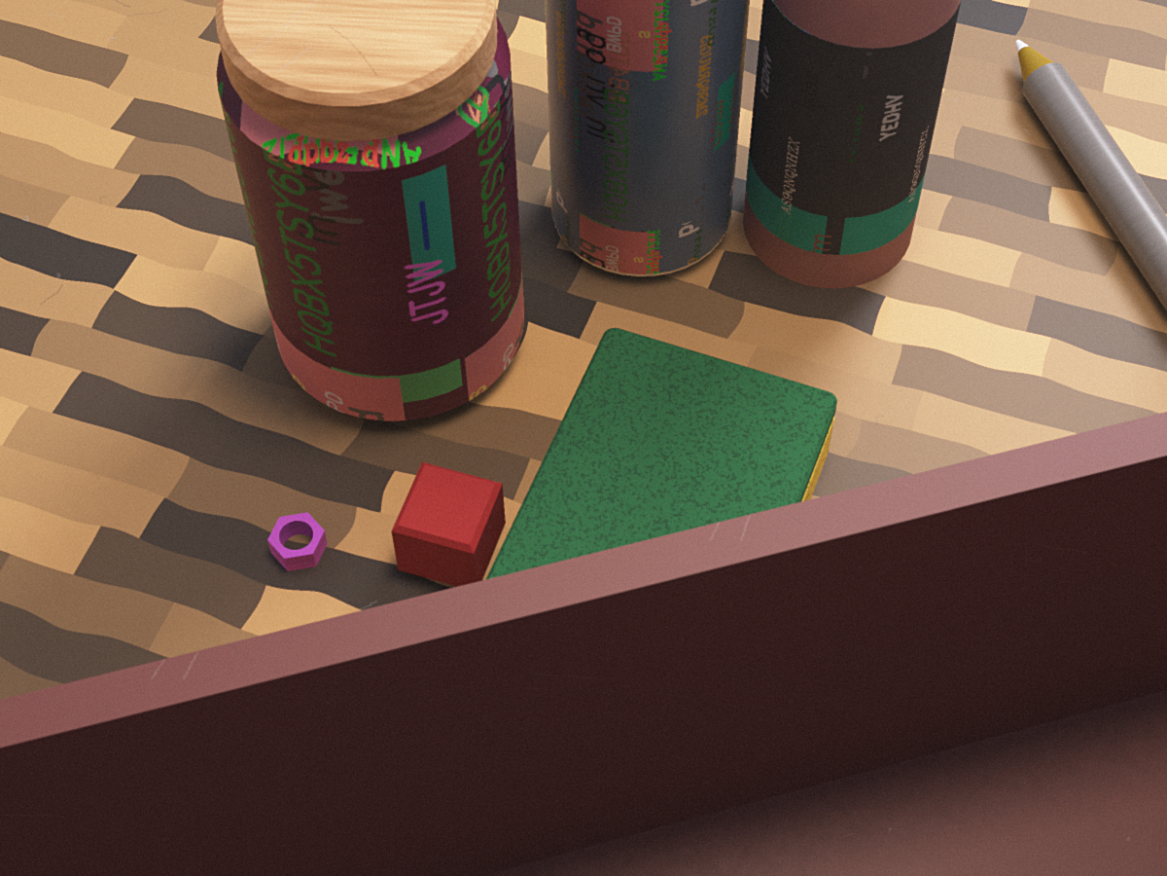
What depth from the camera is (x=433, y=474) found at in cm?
48.0

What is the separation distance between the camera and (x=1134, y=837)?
0.443 m

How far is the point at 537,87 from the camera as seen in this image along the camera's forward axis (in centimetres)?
58.8

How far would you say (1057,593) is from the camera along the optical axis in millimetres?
401

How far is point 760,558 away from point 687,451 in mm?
129

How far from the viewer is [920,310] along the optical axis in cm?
53.6

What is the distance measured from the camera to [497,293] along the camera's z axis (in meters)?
0.489

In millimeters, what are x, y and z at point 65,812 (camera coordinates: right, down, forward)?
(-98, 71, 357)

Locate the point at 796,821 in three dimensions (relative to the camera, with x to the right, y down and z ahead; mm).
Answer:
(51, 91, 446)

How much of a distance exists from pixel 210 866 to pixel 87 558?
12.5cm

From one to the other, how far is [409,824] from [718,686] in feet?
0.242

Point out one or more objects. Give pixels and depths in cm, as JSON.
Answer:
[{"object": "cube", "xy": [448, 526], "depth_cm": 47.1}]

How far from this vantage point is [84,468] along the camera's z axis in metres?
0.508

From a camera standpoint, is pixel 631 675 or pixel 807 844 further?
pixel 807 844

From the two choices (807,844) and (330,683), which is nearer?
(330,683)

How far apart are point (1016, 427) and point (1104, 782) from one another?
10.6cm

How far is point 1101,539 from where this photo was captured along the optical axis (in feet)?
1.266

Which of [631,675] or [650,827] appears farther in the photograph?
[650,827]
